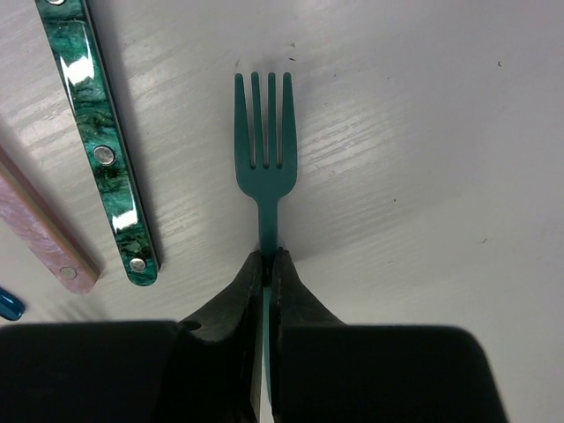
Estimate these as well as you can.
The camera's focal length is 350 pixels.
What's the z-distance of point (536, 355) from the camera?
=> about 20.3 centimetres
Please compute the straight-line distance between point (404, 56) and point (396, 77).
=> about 0.7 centimetres
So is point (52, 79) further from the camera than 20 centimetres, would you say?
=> no
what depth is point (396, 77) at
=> about 12.2 centimetres
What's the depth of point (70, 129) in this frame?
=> about 12.0 centimetres
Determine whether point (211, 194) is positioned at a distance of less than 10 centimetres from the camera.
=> no
